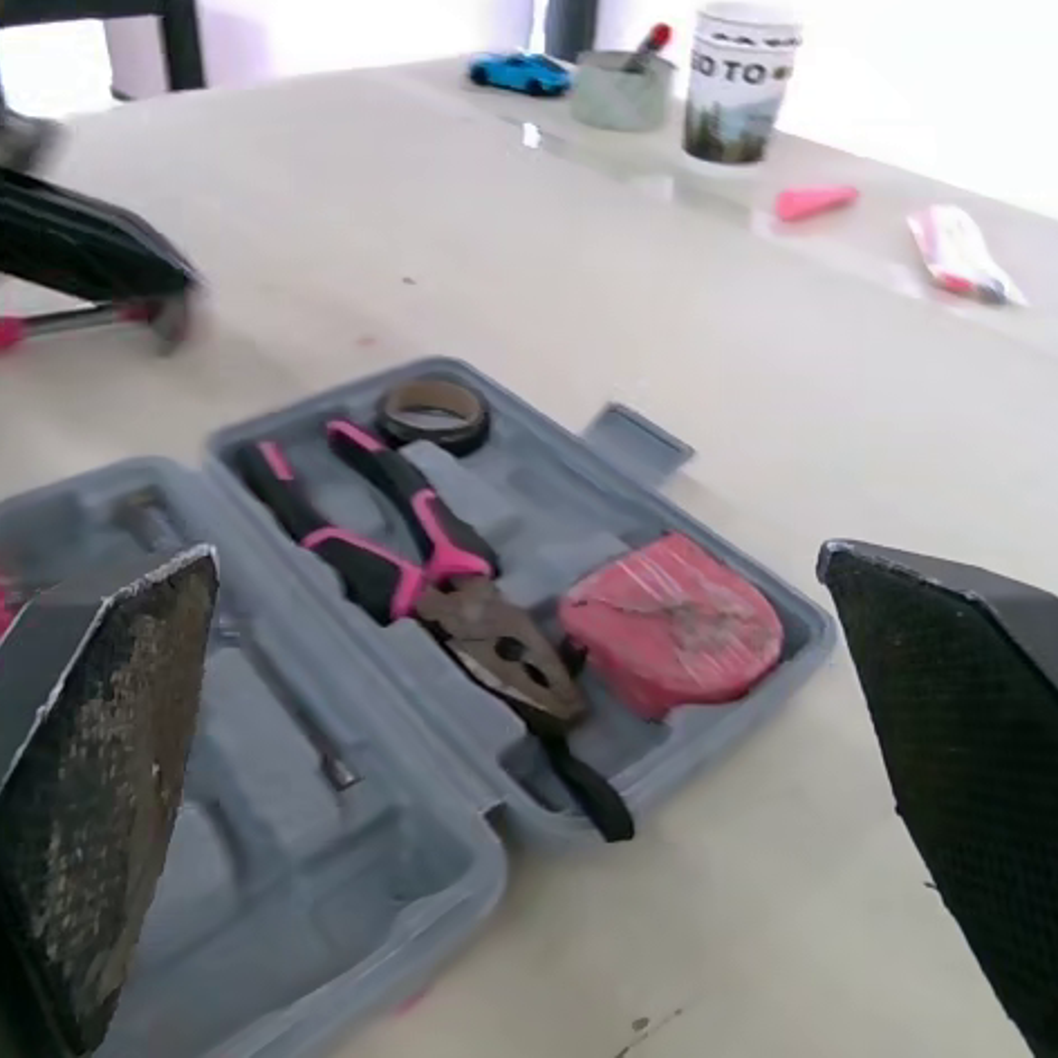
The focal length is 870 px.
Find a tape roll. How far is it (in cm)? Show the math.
Position in the image: (427, 409)
Opposite edges: (377, 407), (490, 423)
Span in the image = √((490 − 377)² + (423 − 407)²) = 114 px
Real span ≈ 4.4 cm
Depth = focal length × real span / span in the image = 870 × 4.4 / 114 = 33.6 cm
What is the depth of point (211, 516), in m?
0.281
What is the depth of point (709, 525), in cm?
32.1
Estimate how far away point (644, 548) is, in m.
0.283
